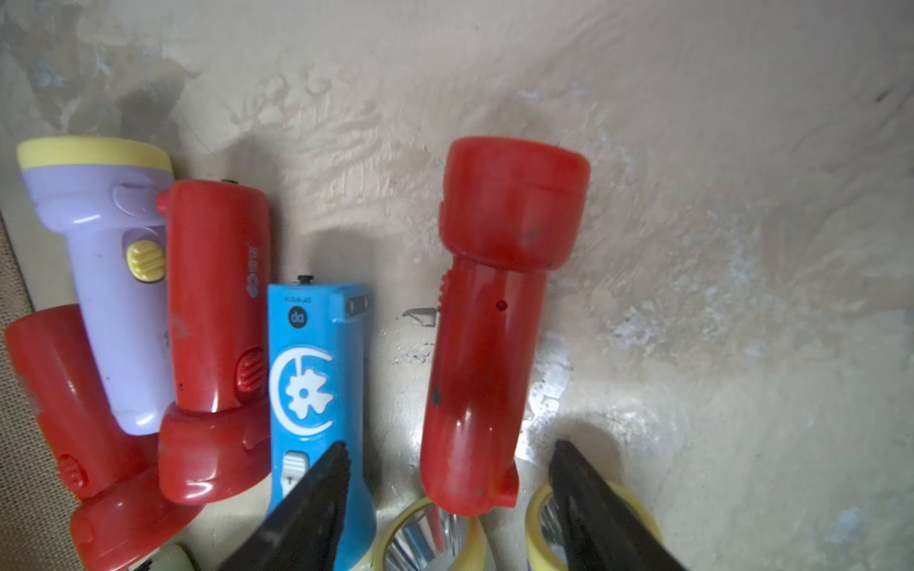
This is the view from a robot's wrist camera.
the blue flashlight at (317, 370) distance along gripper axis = 0.03 m
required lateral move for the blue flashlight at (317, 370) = left
